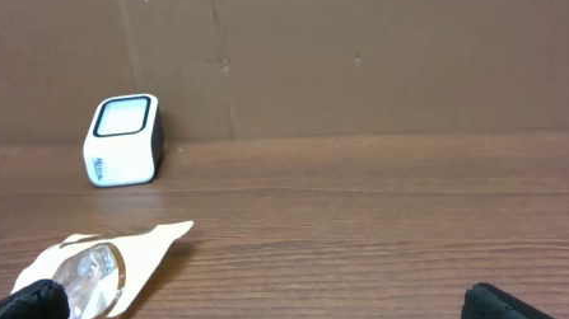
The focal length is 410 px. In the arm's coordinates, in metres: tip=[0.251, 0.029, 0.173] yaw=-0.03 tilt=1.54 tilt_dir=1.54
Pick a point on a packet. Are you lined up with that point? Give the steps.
Packet: pixel (102, 266)
Spot straight below the gripper: below the image
Gap right in the image ≈ -0.153 m
Gap up in the image ≈ 0.193 m
Image right, in the arm's axes = (cos(yaw), sin(yaw)) = (cos(-0.03), sin(-0.03)) = (1.000, -0.030)
Image up, in the arm's axes = (-sin(yaw), cos(yaw)) = (0.030, 1.000)
Move = gap right × image right + gap up × image up = -0.153 × (1.000, -0.030) + 0.193 × (0.030, 1.000) = (-0.147, 0.198) m
Goal = tip + move = (0.251, 0.029) + (-0.147, 0.198) = (0.104, 0.227) m
Length of the move = √((-0.147)² + 0.198²) = 0.247 m
Lined up (within 0.02 m)? 0.247 ≥ 0.02, so no
